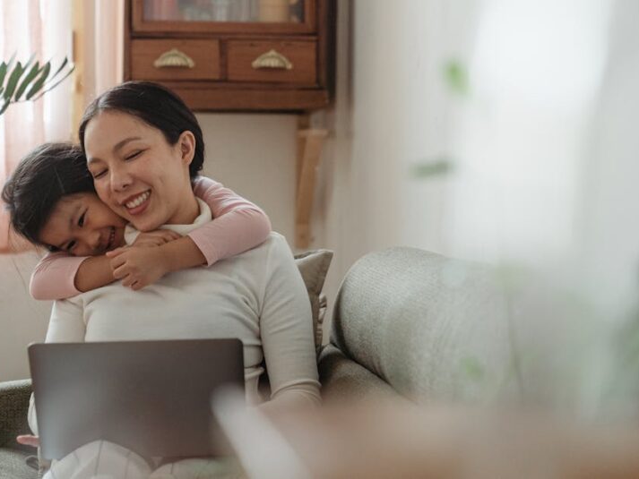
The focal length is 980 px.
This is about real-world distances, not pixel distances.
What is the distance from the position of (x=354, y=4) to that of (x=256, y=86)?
0.36m

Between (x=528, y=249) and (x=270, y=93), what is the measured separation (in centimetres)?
241

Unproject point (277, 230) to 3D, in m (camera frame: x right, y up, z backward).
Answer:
(-0.13, 0.03, -3.07)

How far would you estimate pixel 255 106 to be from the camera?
2.63 meters

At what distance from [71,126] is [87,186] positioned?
1.38 meters

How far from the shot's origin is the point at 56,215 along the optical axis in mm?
1542

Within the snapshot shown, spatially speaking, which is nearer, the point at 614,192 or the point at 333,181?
the point at 614,192

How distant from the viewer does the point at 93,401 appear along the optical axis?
1254mm

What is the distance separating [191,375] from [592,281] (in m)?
1.02

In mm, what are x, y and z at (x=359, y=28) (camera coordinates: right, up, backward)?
(107, 562, -2601)

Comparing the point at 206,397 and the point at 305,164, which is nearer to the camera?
the point at 206,397

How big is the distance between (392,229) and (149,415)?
1098 mm

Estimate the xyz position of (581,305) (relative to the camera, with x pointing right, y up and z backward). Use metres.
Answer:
(0.06, -0.02, -0.23)

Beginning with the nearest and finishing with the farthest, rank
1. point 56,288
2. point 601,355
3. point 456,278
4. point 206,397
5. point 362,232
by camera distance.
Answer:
point 601,355
point 456,278
point 206,397
point 56,288
point 362,232

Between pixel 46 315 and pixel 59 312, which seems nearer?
pixel 59 312

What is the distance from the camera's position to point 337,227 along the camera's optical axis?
281cm

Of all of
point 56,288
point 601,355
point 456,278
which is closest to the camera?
point 601,355

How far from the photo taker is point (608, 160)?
0.31m

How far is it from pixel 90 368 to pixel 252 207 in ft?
1.56

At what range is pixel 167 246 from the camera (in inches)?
58.2

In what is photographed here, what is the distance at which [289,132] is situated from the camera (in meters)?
3.04

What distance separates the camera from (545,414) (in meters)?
0.20

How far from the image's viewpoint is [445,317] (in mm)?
336
